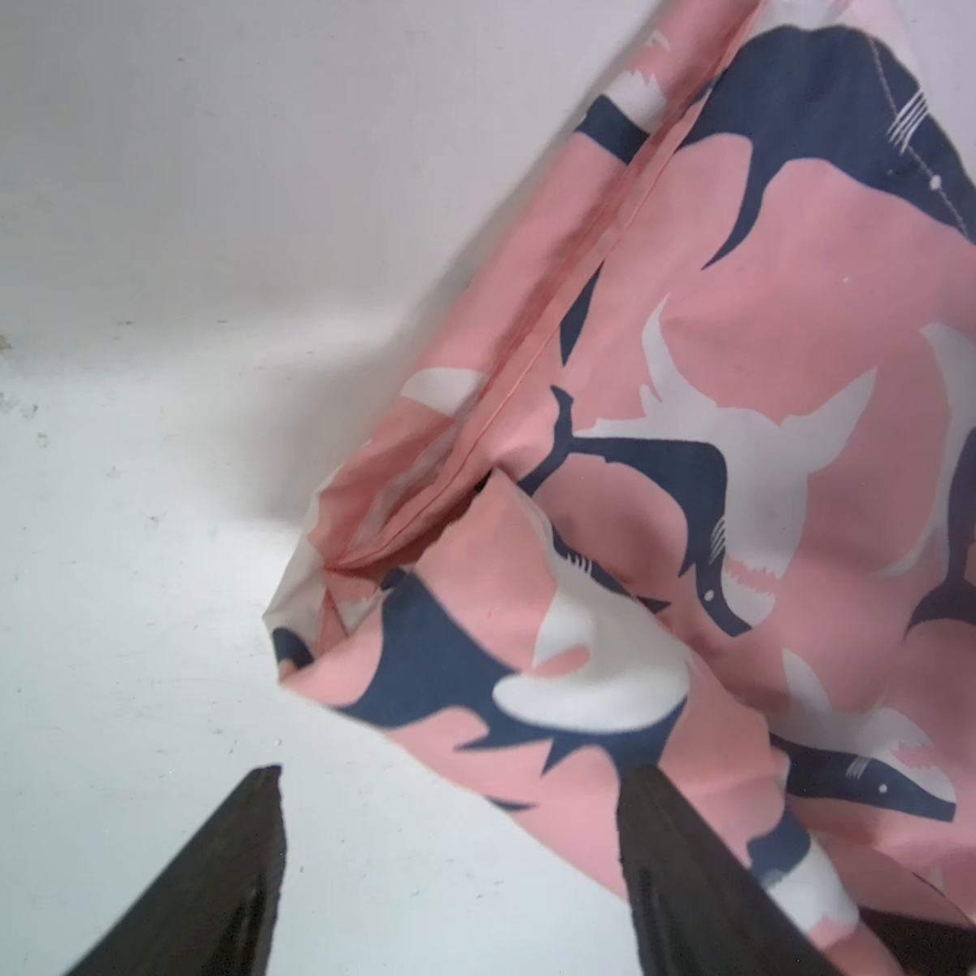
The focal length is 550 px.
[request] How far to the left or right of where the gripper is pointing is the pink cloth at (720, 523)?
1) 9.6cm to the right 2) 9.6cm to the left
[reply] 1
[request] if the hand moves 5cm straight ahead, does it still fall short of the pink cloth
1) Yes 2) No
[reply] 1
